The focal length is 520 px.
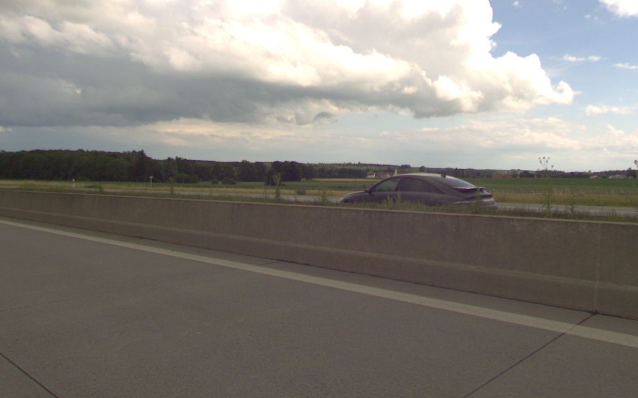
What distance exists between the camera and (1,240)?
1268 centimetres

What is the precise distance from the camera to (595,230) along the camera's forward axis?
524 centimetres

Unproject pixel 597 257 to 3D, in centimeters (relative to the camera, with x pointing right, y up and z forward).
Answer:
(286, -58, 513)

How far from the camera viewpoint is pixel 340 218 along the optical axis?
7.96 metres

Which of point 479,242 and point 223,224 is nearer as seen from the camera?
point 479,242

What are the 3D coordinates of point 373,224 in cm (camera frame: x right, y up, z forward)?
(79, -35, 744)

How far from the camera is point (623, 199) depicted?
9882mm

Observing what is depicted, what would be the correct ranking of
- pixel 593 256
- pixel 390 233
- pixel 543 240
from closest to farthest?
pixel 593 256, pixel 543 240, pixel 390 233

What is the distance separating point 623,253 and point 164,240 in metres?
9.20

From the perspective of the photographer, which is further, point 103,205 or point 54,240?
point 103,205

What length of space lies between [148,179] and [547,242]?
51677mm

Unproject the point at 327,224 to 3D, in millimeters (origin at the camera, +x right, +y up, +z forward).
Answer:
(143, -375, 8109)

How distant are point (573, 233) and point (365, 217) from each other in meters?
3.00

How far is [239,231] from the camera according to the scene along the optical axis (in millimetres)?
9765

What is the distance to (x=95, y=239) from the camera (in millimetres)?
12546

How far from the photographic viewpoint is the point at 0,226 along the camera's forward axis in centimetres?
1633

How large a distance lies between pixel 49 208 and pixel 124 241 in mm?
6205

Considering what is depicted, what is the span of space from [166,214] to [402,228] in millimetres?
6467

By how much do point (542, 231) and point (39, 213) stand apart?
16.4 m

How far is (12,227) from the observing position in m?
15.9

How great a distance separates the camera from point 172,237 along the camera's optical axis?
37.4 feet

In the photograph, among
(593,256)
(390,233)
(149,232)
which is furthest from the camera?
(149,232)
